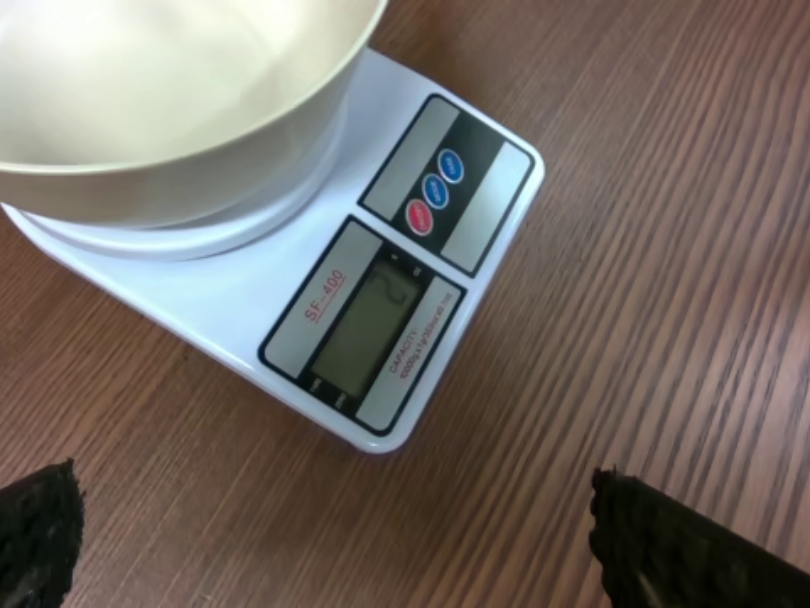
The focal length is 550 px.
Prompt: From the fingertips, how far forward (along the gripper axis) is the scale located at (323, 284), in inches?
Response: Around 5 inches forward.

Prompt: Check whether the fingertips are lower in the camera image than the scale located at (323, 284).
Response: Yes.

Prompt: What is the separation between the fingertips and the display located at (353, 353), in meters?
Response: Distance is 0.11 meters.

